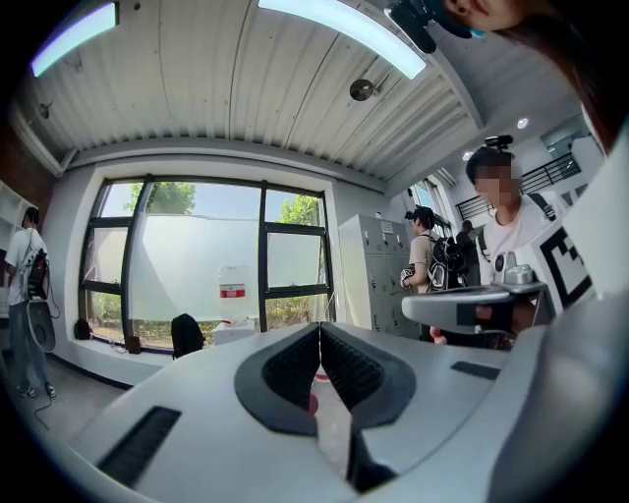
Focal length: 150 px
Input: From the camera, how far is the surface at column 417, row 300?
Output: The camera is 0.12 meters from the surface at column 417, row 300.
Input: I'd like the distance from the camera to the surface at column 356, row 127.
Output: Estimated at 1.47 meters.
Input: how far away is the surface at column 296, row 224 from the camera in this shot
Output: About 2.01 meters from the camera.
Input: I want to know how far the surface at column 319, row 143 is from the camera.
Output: Around 1.73 meters.
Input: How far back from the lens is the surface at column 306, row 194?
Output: Estimated at 2.20 meters.
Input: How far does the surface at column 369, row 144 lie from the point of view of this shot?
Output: Looks like 1.73 meters.
